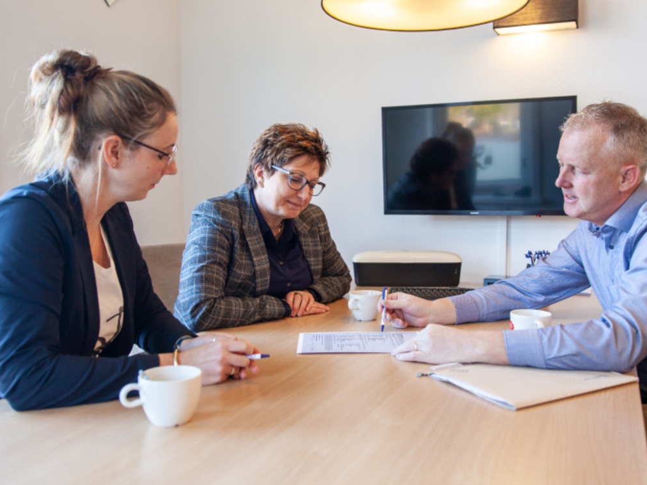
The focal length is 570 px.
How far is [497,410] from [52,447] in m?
0.62

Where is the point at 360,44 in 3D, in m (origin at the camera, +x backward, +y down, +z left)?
(-2.98, -1.03, -0.19)

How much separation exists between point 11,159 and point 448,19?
70.9 inches

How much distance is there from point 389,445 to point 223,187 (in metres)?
2.78

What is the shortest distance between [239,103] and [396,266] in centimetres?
145

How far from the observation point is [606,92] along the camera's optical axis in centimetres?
254

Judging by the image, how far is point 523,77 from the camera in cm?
268

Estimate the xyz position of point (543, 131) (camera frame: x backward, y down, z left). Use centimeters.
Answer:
(-260, -51, -102)

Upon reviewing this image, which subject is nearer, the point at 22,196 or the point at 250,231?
the point at 22,196

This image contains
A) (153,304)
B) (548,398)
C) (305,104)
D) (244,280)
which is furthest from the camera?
(305,104)

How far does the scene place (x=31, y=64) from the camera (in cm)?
241

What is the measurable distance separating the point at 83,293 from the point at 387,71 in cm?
223

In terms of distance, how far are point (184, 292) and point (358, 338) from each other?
1.70ft

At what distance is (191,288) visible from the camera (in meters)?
1.53

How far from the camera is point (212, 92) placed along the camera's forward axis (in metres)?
3.35

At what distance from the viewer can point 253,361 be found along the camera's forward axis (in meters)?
1.07

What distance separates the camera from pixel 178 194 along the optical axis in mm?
3407

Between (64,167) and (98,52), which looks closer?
(64,167)

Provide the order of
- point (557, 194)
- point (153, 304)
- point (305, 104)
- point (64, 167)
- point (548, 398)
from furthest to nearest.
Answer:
1. point (305, 104)
2. point (557, 194)
3. point (153, 304)
4. point (64, 167)
5. point (548, 398)

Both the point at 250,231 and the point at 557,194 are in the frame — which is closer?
the point at 250,231

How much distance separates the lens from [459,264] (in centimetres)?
243

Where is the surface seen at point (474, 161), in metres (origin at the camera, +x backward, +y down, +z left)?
(-2.74, -0.39, -0.73)

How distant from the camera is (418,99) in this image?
114 inches
